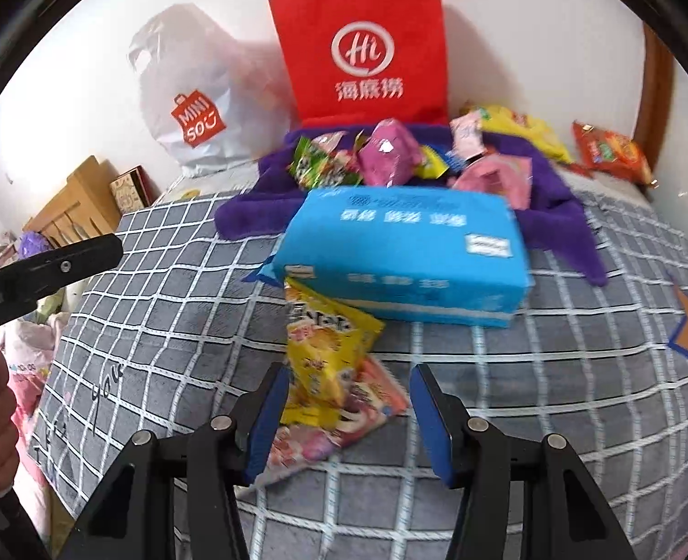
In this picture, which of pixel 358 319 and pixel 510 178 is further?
pixel 510 178

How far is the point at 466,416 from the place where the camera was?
7.5cm

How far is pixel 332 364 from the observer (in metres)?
0.133

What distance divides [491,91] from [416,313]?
0.465 meters

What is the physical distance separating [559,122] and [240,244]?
59.7 centimetres

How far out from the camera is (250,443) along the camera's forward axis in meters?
0.065

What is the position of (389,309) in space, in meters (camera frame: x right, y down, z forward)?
(0.030, 0.019, 0.181)

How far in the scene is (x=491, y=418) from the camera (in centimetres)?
13.4

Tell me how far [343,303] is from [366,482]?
11.3 cm

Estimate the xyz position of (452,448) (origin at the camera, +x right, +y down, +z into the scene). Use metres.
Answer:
(0.030, 0.046, 0.063)

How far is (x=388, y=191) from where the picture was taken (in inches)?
7.61

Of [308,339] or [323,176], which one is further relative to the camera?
[323,176]

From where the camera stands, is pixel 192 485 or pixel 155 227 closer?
pixel 192 485

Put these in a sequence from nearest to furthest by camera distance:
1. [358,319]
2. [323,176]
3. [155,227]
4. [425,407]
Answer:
[425,407], [358,319], [323,176], [155,227]

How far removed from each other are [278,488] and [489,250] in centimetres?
18.6

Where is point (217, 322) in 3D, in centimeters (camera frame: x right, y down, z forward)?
(-10.6, 3.4, 21.6)

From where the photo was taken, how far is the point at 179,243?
0.999 feet

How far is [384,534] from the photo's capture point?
103 mm

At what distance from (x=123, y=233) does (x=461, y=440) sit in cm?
50.4

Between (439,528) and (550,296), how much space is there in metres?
0.185

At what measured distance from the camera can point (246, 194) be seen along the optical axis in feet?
0.847

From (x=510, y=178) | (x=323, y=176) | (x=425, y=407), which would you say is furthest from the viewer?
(x=323, y=176)

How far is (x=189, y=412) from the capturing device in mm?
161
